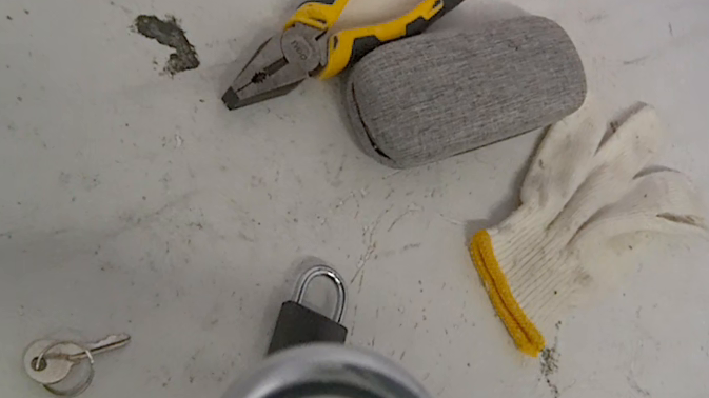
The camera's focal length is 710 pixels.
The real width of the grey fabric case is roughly 59 millimeters.
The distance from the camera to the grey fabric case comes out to 351 millimeters.
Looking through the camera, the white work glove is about 401 millimeters away.
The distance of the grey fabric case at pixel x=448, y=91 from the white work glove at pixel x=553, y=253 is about 112 millimeters.
